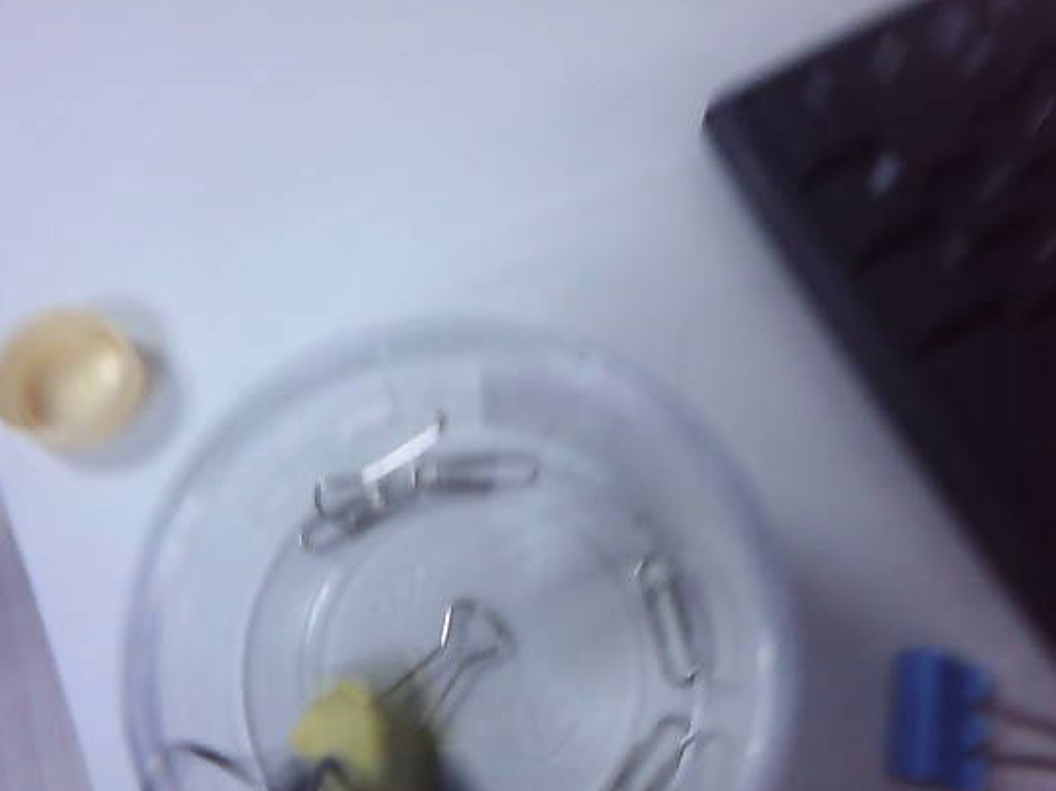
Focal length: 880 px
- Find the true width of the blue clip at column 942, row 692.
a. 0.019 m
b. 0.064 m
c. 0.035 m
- a.
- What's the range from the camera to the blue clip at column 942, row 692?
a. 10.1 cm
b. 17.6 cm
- b.
